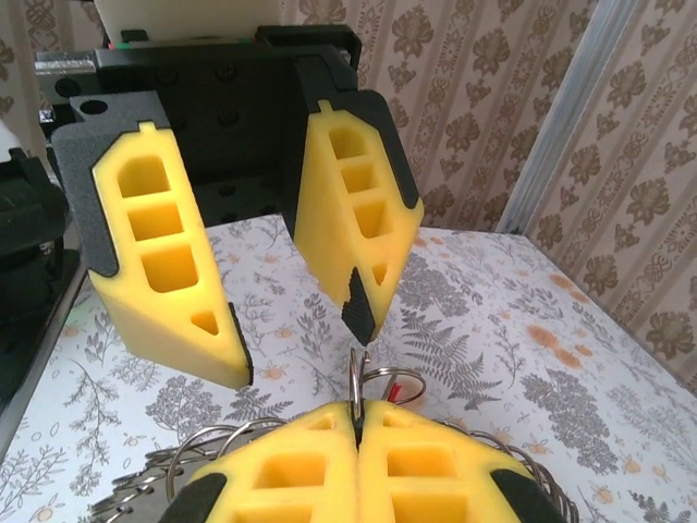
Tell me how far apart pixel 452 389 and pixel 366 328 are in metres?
0.360

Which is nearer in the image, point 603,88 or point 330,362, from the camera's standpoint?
point 330,362

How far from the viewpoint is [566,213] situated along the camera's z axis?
0.775 meters

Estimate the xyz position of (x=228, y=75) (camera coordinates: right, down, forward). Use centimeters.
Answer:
(-3.7, -5.5, 12.6)

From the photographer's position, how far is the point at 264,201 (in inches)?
6.57

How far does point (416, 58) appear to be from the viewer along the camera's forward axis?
66.5cm

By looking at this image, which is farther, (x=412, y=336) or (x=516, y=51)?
(x=516, y=51)

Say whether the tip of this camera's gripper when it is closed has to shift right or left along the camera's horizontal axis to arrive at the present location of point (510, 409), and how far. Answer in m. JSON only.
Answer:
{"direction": "right", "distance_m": 0.161}

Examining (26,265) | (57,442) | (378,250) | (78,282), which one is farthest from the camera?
(78,282)

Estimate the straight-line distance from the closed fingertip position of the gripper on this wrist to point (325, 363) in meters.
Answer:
0.347

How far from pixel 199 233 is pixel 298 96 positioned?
0.055 m

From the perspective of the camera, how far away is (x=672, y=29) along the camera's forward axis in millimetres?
609

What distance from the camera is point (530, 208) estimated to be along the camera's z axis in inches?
33.56

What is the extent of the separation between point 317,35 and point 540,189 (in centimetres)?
78.8

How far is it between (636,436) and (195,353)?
0.507 m

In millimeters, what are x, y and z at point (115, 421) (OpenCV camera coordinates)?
(-186, 126, 333)

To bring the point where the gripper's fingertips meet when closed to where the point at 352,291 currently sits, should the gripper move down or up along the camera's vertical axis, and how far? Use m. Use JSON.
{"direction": "up", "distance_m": 0.027}

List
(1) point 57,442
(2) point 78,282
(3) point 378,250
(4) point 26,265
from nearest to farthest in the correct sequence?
(3) point 378,250, (1) point 57,442, (4) point 26,265, (2) point 78,282

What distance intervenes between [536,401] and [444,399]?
0.106 meters

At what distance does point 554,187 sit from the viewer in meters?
0.807

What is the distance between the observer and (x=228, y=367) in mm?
93

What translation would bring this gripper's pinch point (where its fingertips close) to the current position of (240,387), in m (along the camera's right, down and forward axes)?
(-0.027, -0.006, 0.005)

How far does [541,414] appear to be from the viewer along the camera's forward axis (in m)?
0.437

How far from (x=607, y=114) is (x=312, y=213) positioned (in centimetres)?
75.3

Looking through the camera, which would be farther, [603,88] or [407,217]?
[603,88]

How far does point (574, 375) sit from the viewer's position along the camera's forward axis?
50.1 centimetres

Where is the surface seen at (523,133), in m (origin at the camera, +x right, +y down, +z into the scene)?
(0.318, -0.236, 0.783)
